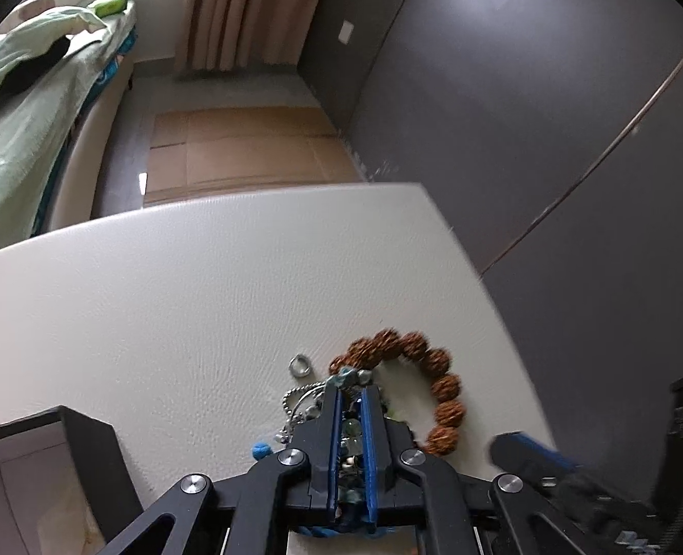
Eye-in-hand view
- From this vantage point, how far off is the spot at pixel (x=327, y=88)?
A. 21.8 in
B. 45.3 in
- B
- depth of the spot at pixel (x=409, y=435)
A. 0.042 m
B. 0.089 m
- B
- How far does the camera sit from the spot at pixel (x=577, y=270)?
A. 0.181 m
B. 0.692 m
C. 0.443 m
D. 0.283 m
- C
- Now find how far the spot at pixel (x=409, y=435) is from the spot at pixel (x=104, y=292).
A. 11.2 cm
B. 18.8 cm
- B
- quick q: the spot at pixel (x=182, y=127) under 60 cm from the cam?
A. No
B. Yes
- A
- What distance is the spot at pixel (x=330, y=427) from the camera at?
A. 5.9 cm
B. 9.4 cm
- B
